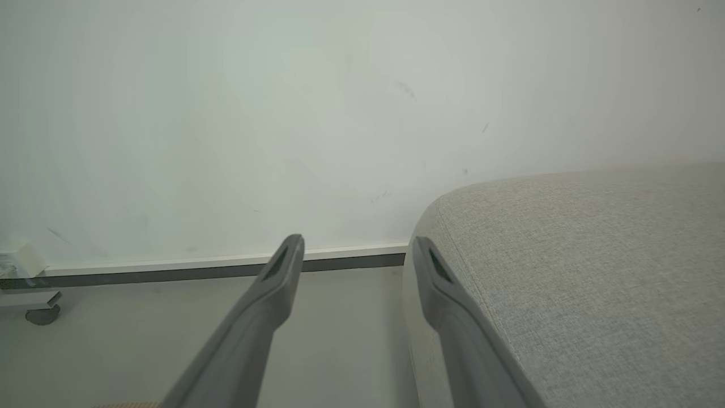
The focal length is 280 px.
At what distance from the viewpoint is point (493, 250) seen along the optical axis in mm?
254

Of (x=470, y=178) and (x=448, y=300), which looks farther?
(x=470, y=178)

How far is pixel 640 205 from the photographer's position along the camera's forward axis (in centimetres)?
24.8

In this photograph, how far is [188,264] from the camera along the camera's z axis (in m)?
0.717

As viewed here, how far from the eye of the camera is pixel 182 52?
0.475 metres

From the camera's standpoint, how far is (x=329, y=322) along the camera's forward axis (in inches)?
23.95

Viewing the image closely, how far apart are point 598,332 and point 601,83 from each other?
57.0 cm

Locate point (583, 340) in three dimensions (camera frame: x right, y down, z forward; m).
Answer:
(0.140, 0.072, 0.166)

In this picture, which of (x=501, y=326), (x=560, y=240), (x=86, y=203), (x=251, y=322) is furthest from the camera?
(x=86, y=203)

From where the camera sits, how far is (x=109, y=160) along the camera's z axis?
1.889 ft

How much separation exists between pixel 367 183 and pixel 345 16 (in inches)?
11.99

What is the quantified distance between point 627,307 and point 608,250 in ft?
0.189

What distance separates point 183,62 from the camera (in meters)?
0.483

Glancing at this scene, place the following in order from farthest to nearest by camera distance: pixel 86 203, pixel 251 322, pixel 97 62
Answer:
pixel 86 203 > pixel 97 62 > pixel 251 322

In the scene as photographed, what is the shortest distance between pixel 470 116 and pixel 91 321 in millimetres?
1002

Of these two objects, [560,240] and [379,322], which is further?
[379,322]

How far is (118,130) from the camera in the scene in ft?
1.783

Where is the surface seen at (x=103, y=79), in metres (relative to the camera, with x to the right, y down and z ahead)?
(-0.481, -0.274, 0.493)

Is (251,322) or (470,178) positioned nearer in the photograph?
(251,322)

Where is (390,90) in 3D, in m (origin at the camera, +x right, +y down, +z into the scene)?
(0.056, -0.251, 0.512)

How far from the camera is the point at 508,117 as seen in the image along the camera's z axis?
1.767 ft

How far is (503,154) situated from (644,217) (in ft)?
1.243
